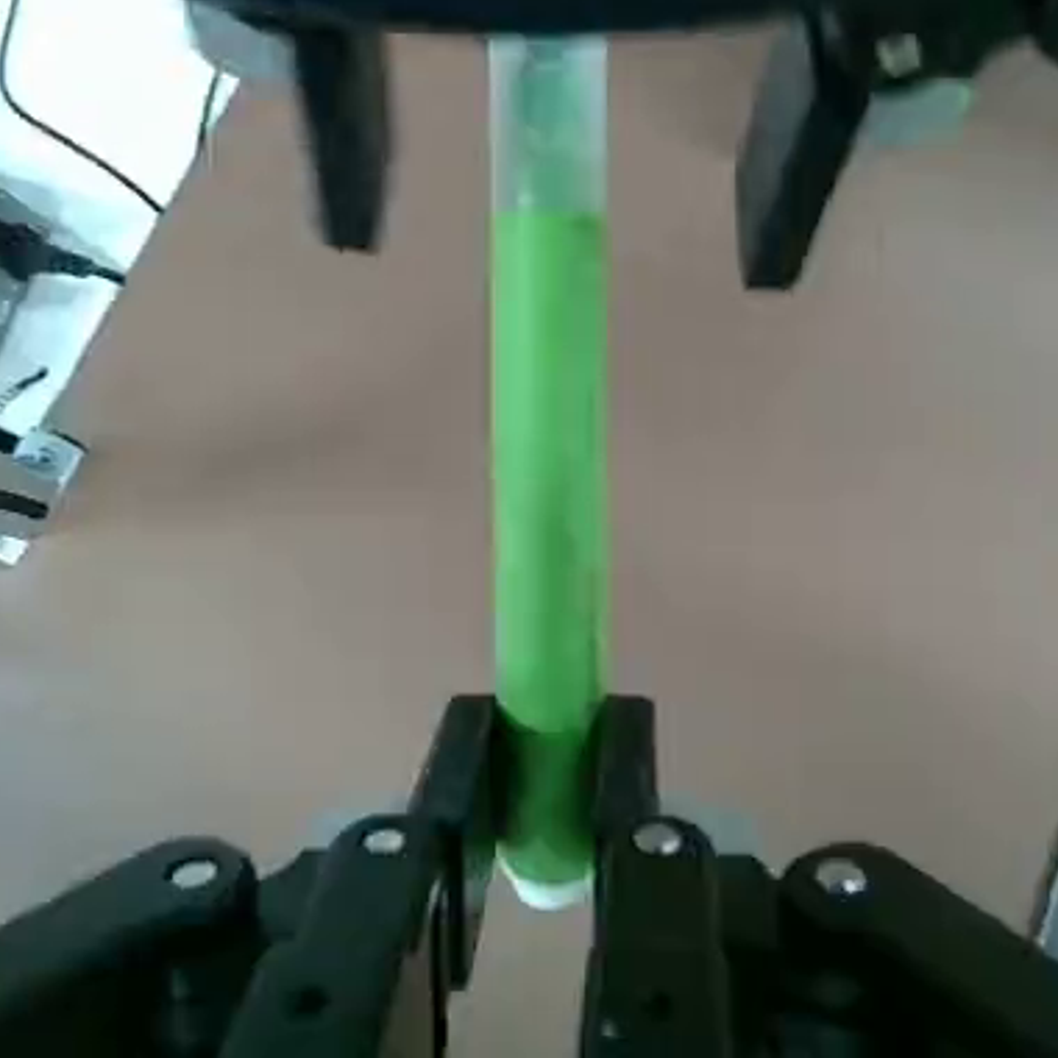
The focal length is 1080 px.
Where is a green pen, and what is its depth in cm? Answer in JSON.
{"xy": [552, 419], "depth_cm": 13.9}
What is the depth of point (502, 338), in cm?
14.2
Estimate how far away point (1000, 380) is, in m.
0.567
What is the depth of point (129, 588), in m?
0.603
